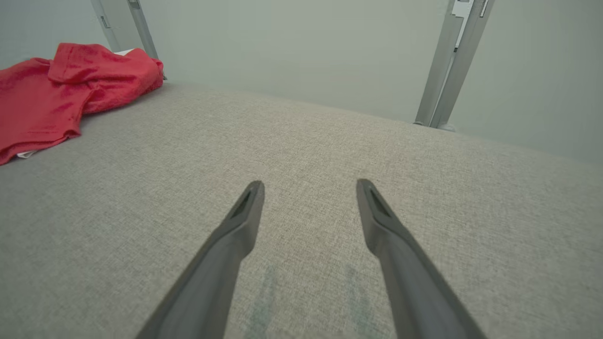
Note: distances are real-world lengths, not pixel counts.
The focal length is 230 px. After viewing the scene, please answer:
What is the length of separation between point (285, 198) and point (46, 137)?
0.316m

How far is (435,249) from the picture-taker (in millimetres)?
151

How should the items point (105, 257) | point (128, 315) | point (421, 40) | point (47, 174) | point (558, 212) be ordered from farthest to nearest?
1. point (421, 40)
2. point (47, 174)
3. point (558, 212)
4. point (105, 257)
5. point (128, 315)

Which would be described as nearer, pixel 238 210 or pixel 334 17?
pixel 238 210

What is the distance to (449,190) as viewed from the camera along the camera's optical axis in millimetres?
194

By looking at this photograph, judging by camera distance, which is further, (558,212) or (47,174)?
(47,174)

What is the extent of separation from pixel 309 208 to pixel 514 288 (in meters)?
0.134

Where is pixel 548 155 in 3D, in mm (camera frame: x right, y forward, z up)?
(280, 252, 14)

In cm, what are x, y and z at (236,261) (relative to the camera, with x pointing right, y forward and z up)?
(-2.1, 7.4, -3.0)

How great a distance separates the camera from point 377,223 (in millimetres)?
81

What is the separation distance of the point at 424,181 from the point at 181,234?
20.0cm

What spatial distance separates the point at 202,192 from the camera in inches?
7.78

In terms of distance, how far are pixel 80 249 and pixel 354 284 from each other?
0.628 ft

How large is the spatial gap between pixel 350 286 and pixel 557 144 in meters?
0.626

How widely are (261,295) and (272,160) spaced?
0.126 meters

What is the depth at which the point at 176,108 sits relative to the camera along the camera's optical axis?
342 millimetres

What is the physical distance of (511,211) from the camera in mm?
176

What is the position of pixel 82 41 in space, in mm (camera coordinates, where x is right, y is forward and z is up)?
(-707, 715, 410)

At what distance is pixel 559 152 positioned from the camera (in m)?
0.473

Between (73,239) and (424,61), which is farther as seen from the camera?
(424,61)

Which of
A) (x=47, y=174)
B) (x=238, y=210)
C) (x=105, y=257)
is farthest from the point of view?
(x=47, y=174)

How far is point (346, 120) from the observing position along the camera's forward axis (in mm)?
318

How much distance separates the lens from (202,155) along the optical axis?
240 mm
